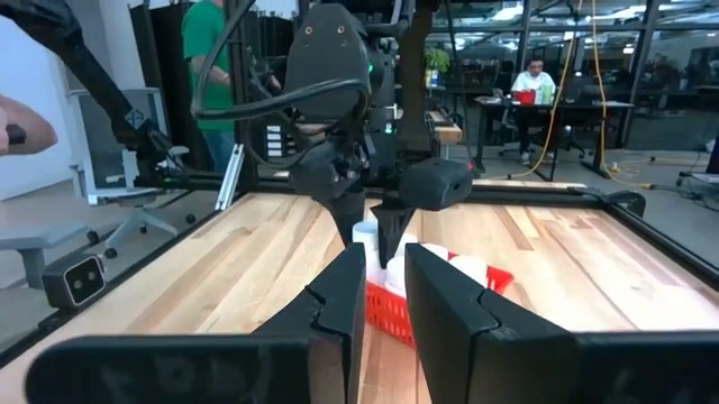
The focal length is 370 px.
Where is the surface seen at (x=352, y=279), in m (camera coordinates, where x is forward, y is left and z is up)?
(0.079, 0.001, -0.017)

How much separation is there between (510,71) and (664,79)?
1.57 metres

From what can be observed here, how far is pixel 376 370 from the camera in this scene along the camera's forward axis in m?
0.32

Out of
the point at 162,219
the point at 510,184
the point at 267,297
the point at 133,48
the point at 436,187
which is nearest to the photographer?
the point at 436,187

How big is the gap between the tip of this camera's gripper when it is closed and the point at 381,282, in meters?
0.27

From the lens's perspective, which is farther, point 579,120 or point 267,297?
point 579,120

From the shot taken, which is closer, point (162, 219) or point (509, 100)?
point (162, 219)

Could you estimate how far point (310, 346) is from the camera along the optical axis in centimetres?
3.5

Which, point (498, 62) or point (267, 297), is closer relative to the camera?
point (267, 297)

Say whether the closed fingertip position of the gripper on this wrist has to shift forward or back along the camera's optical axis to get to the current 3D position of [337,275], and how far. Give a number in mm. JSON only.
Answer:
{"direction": "back", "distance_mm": 27}

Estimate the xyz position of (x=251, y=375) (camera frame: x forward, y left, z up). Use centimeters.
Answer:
(3.4, 1.0, -1.6)

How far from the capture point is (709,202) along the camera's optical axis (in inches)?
110.33

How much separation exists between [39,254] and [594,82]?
414.6 centimetres

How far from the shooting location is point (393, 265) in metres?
0.36

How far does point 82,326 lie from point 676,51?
5139mm

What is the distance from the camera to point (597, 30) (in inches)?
143.68

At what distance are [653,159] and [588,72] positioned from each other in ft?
3.65

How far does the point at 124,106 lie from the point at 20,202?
10.133 feet

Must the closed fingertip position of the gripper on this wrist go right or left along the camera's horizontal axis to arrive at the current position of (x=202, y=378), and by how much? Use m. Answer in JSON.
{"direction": "left", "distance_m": 0.025}

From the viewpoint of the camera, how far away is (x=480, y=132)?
12.733ft

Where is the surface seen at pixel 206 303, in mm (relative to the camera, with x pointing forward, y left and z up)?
(413, 172, -115)

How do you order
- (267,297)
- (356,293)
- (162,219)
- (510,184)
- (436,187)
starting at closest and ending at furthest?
1. (356,293)
2. (436,187)
3. (267,297)
4. (510,184)
5. (162,219)

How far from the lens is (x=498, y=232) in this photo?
0.60 m

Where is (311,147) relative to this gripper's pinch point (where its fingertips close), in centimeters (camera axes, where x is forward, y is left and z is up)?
(20.0, 5.0, 6.5)

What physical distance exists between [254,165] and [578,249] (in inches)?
24.70

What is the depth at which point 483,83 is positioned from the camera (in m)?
3.95

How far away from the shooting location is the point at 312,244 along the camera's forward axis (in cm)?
56.4
